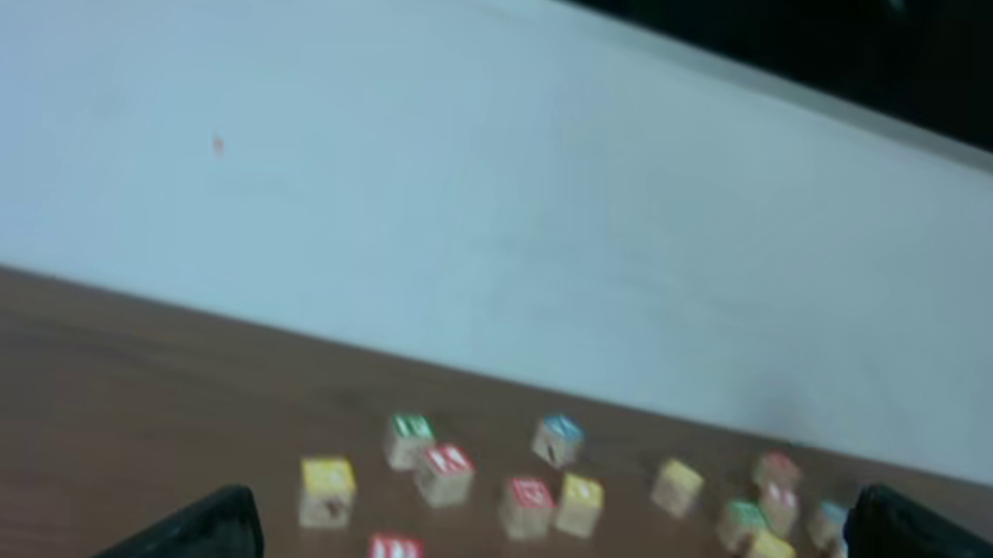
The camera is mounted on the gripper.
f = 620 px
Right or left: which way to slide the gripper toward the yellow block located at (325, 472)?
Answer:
left
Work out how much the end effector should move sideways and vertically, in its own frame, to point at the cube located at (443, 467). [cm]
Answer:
left: 7.7 and down: 23.6
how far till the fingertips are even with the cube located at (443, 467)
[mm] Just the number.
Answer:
285
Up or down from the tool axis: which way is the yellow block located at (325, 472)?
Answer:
down
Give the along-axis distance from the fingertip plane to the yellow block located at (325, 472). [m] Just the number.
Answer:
0.248
